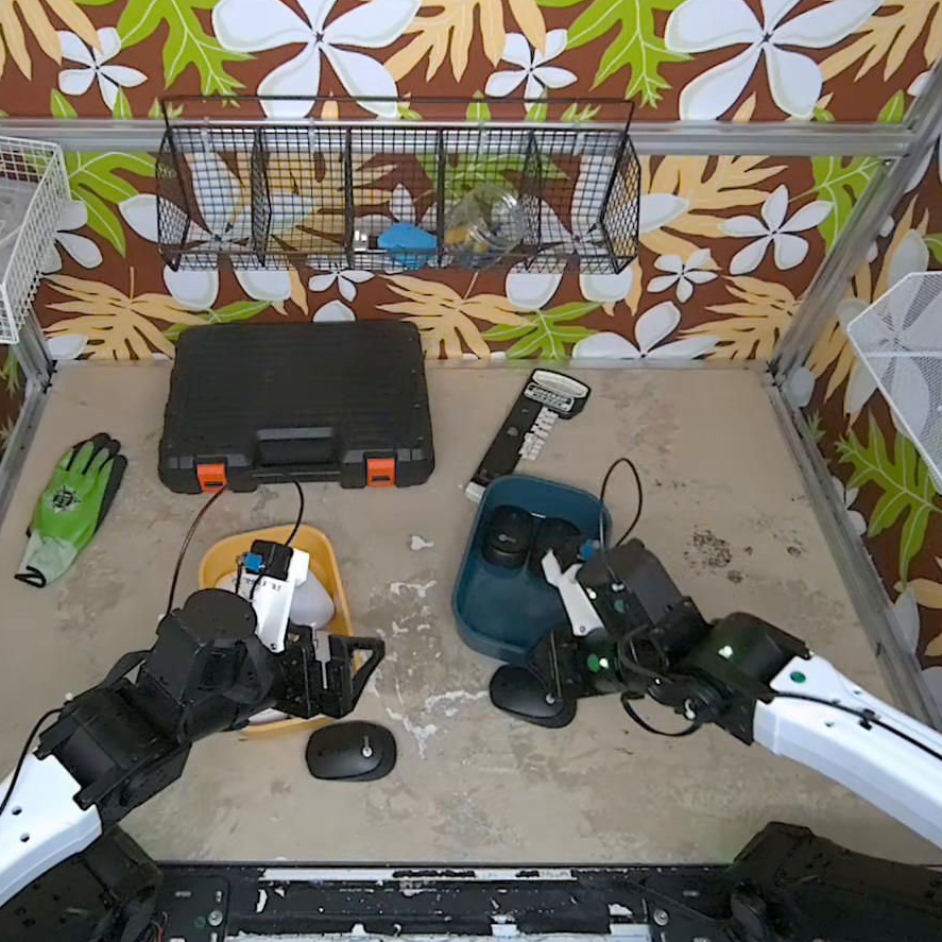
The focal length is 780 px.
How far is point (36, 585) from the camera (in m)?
0.978
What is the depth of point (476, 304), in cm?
117.4
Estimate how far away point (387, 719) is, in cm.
88.1
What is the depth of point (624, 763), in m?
0.858
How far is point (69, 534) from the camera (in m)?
1.023
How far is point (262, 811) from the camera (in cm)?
82.2
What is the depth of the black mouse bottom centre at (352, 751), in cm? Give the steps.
Opposite edges: (306, 751), (397, 751)
Real size ≈ 9.8 cm
Size in the image = 397 - 306 = 91 px
Distance = focal length · real size / size in the image = 780 · 9.8 / 91 = 84.0 cm
